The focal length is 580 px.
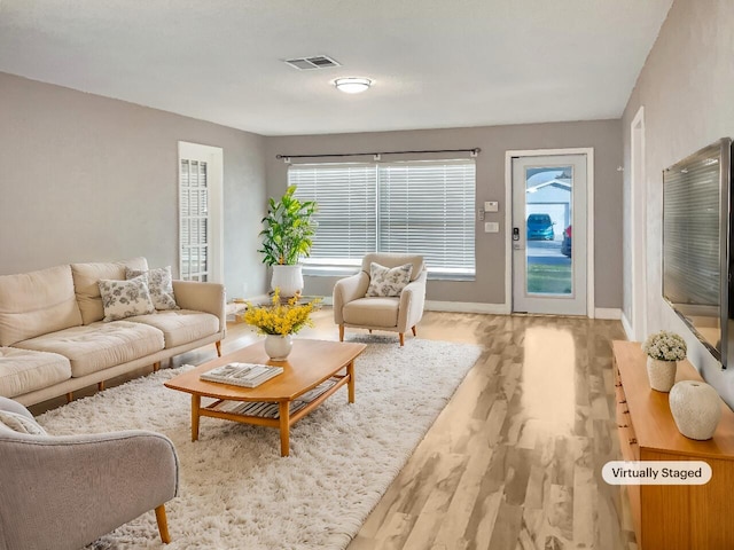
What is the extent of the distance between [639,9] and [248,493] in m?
3.35

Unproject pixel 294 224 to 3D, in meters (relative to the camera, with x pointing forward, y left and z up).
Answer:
(7.91, 1.00, 0.70)

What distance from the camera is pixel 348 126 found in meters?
7.52

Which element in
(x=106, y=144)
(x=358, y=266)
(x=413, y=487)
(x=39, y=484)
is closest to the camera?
(x=39, y=484)

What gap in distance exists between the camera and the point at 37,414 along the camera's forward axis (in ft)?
12.3

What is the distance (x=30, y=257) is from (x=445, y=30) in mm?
3795

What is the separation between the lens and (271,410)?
3.29 meters

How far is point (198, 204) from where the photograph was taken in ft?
23.3

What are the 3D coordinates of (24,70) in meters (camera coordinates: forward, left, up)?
(4.51, 2.67, 1.60)

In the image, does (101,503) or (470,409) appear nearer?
(101,503)

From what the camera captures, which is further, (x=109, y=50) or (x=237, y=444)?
(x=109, y=50)

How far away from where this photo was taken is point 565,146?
7.10 metres

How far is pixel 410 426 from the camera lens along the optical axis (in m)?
3.46

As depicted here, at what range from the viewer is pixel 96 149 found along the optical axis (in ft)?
18.0

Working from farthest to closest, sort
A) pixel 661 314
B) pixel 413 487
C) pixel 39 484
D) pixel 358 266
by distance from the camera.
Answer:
pixel 358 266
pixel 661 314
pixel 413 487
pixel 39 484

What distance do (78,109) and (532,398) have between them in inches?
182

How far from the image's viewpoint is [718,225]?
2057 millimetres

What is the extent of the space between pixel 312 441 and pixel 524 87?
3.71 meters

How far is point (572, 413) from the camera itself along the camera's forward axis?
372cm

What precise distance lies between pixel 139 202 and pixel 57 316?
6.20ft

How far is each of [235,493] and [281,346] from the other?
3.89 ft

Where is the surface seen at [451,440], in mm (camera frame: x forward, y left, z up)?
(3309, -482, -948)

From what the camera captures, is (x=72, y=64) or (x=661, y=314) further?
(x=72, y=64)
